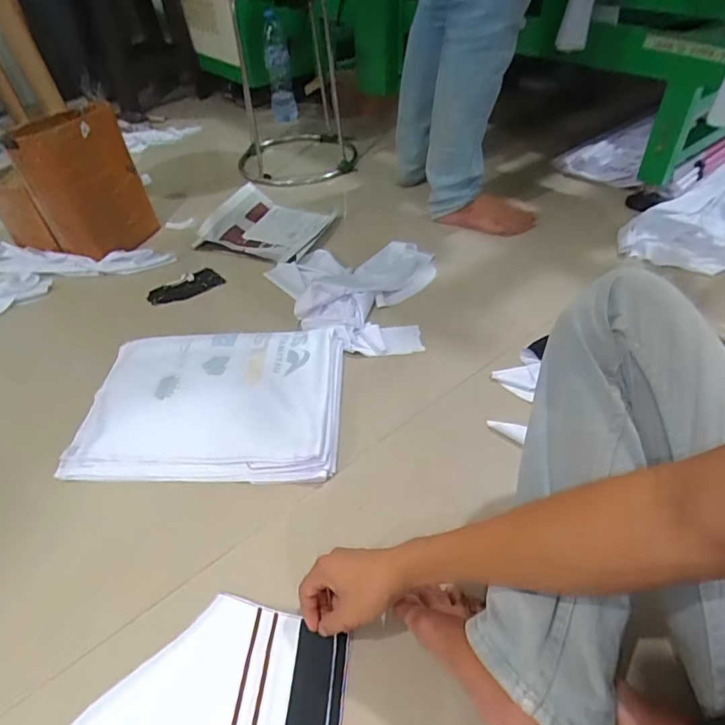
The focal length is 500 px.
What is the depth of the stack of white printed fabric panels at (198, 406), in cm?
77.8
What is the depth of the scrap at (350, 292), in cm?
96.2
